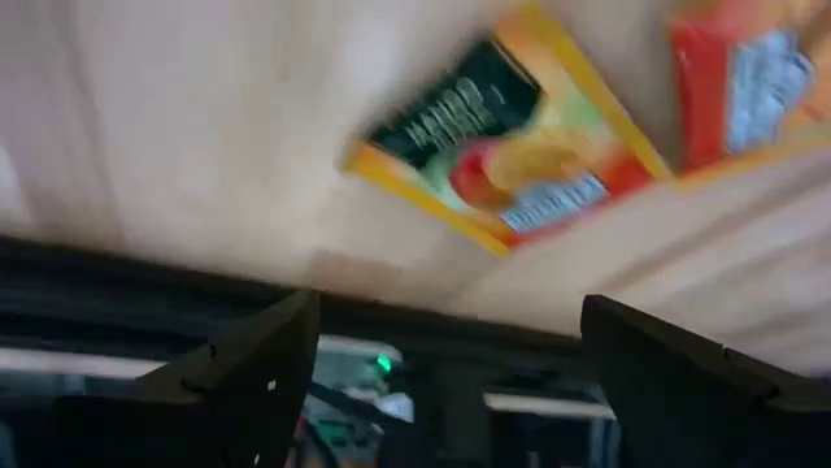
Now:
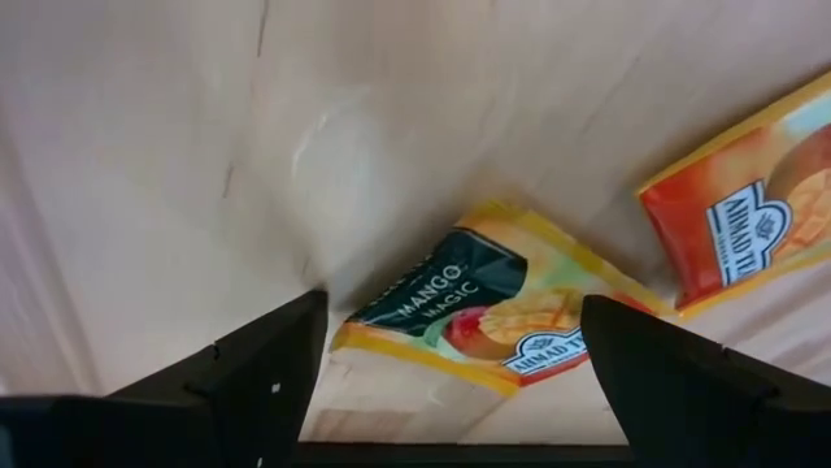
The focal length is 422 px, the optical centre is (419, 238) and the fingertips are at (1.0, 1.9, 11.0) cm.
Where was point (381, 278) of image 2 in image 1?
[399, 90]
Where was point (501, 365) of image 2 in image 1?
[497, 218]
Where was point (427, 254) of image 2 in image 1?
[449, 65]
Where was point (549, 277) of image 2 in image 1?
[562, 115]
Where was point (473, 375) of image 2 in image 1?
[466, 228]
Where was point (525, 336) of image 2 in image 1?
[526, 183]
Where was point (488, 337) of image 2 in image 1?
[490, 181]
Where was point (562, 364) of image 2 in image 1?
[556, 223]
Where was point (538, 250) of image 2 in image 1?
[557, 78]
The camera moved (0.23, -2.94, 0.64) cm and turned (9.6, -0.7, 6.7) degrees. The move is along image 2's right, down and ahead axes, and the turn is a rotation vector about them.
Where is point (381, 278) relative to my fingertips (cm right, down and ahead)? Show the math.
Match in image 1: (399, 90)
Lens distortion: small
Corrected for the turn = (399, 90) rotated by (-9.6, 0.7, -6.7) degrees = (393, 168)
Disparity in y = 168 − 278 = -110 px
Pixels from centre = 168 − 238 = -70 px
Depth = (focal length × move down − pixels from centre × move ahead) ÷ disparity = (422 × (-2.94) − (-70) × 0.64) ÷ (-110) = (-1240.68 − (-44.8)) ÷ (-110) = -1195.88 ÷ (-110) = 10.9 cm
Right of the camera = (x − centre x) × depth ÷ focal length = (381 − 419) × 10.9 ÷ 422 = -1.0 cm
Down from the camera = (y − centre y) × depth ÷ focal length = (278 − 238) × 10.9 ÷ 422 = 1.0 cm
Offset = (right, down, depth) − fingertips = (-1.0, 1.0, 10.9) − (1.0, 1.9, 11.0) = (-2.0, -0.9, -0.1) cm
Is that point where the fingertips would close? yes
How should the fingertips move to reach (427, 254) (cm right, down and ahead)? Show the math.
Match in image 1: (449, 65)
Lens distortion: small
Corrected for the turn = (449, 65) rotated by (-9.6, 0.7, -6.7) degrees = (437, 140)
Disparity in y = 140 − 254 = -114 px
Pixels from centre = 140 − 238 = -98 px
Depth = (focal length × move down − pixels from centre × move ahead) ÷ disparity = (422 × (-2.94) − (-98) × 0.64) ÷ (-114) = (-1240.68 − (-62.72)) ÷ (-114) = -1177.96 ÷ (-114) = 10.3 cm
Right of the camera = (x − centre x) × depth ÷ focal length = (427 − 419) × 10.3 ÷ 422 = 0.2 cm
Down from the camera = (y − centre y) × depth ÷ focal length = (254 − 238) × 10.3 ÷ 422 = 0.4 cm
Offset = (right, down, depth) − fingertips = (0.2, 0.4, 10.3) − (1.0, 1.9, 11.0) = (-0.8, -1.5, -0.7) cm
Is that point where the fingertips would close? maybe
